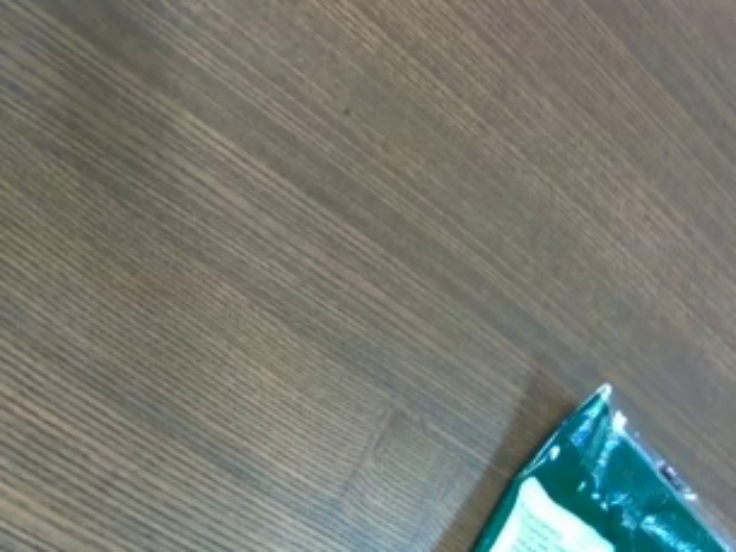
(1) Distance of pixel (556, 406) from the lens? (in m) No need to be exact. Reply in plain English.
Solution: Measured from the camera, pixel (556, 406) is 0.32 meters away.
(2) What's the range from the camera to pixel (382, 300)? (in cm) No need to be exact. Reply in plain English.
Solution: From where the picture was taken, pixel (382, 300) is about 28 centimeters away.
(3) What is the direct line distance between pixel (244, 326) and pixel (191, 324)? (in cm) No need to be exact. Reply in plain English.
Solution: Pixel (244, 326) and pixel (191, 324) sit about 2 centimeters from each other.
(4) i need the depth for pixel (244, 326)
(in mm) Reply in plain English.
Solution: From the viewpoint of this photo, pixel (244, 326) is 251 millimeters away.
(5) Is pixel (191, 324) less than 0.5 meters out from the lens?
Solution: yes
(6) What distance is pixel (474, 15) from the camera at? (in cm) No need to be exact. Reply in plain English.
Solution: From the lens, pixel (474, 15) is about 31 centimeters away.
